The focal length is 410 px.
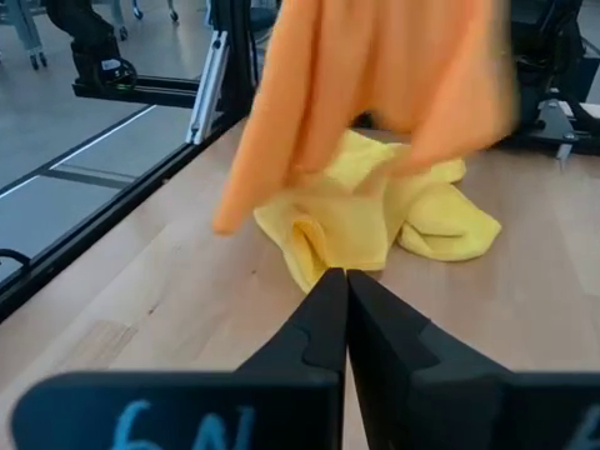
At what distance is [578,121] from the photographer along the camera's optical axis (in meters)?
0.463

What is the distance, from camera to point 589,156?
453mm

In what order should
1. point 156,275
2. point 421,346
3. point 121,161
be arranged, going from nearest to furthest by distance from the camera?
point 421,346
point 156,275
point 121,161

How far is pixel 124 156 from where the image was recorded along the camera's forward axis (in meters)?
2.240

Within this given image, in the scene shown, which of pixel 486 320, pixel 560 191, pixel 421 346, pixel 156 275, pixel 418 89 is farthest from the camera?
pixel 560 191

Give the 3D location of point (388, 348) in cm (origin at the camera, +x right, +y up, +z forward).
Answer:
(1.5, -2.0, 6.7)

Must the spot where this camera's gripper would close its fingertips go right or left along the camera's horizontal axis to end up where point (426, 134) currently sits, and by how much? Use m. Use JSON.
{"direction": "right", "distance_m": 0.053}

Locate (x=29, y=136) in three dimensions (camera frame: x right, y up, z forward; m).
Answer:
(-1.633, 0.532, 2.479)

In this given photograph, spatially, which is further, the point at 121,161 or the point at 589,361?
the point at 121,161

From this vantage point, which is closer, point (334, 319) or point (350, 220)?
point (334, 319)

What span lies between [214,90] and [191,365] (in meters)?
0.370

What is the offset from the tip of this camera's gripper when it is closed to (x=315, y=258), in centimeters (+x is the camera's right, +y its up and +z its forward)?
(-0.2, -0.5, 18.0)

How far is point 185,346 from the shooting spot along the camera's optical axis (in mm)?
258

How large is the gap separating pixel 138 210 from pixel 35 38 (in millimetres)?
4100

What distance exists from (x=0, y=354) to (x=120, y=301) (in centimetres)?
7.4

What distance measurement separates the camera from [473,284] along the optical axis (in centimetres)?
29.5

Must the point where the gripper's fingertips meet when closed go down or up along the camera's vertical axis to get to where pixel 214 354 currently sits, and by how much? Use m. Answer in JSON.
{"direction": "down", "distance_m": 0.061}

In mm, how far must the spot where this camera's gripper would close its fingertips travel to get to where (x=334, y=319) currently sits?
33

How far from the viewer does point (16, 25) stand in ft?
11.265

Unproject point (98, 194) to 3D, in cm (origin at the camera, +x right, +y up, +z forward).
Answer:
(-94.3, 14.3, 192.0)

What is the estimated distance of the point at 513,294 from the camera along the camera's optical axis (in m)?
0.285

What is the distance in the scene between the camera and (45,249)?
1.085ft

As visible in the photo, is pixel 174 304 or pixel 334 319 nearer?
pixel 334 319

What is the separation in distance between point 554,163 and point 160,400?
1.666ft

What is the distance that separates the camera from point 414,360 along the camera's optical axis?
0.061 m

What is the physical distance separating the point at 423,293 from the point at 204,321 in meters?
0.154

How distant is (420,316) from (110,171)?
227.6cm
